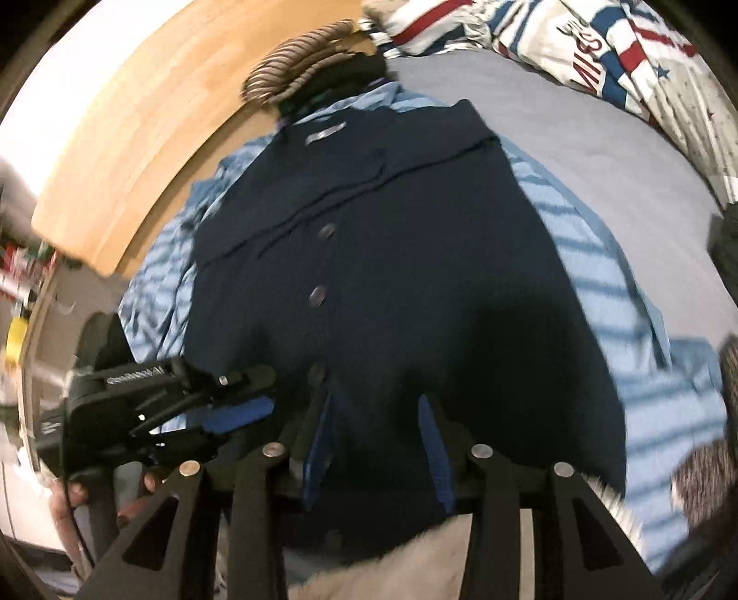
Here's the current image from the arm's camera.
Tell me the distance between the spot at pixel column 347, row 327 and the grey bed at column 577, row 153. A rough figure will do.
Around 35 cm
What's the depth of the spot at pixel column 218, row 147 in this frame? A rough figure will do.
Around 51 cm
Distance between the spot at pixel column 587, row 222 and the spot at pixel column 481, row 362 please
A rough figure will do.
Around 18 cm
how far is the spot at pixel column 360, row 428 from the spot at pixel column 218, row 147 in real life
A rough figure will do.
Around 69 cm
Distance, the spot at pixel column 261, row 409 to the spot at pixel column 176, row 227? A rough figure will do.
Around 52 cm
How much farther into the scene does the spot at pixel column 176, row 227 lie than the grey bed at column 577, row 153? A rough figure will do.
Around 24 cm
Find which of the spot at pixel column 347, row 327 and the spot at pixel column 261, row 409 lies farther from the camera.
The spot at pixel column 347, row 327
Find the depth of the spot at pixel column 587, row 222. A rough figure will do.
Around 20 cm
